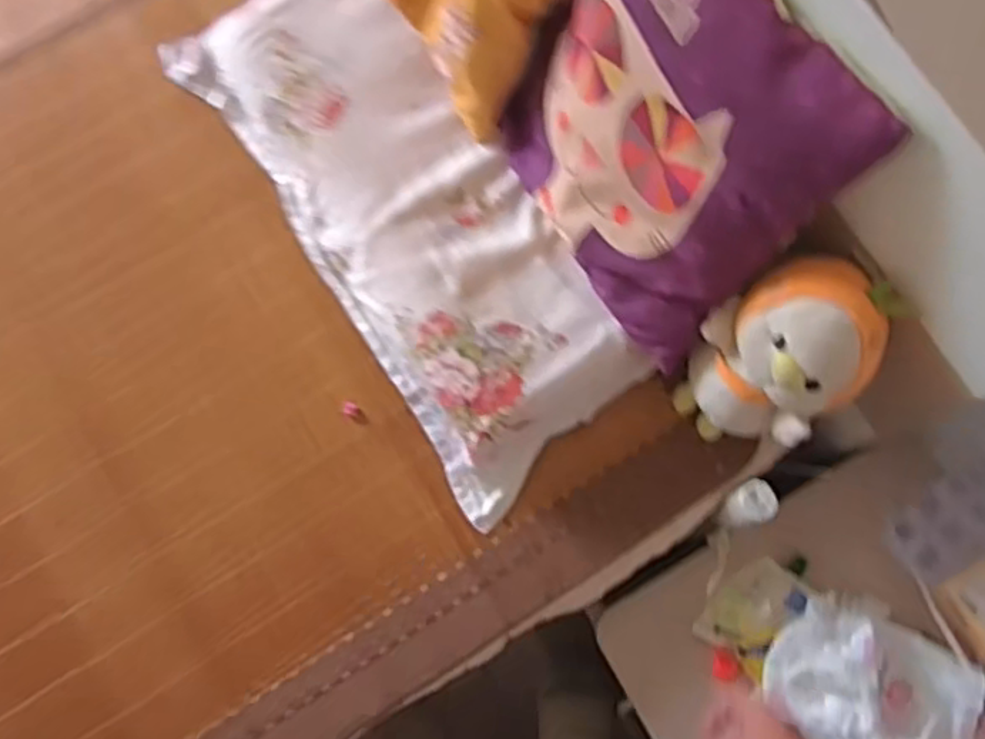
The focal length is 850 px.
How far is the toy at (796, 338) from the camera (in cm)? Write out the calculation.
Edges: (696, 427), (881, 291)
Physical span ≈ 22.5 cm
Span in the image = √((881 − 696)² + (427 − 291)²) = 230 px
Distance from the camera = focal length × physical span ÷ span in the image = 850 × 22.5 ÷ 230 = 83.2 cm
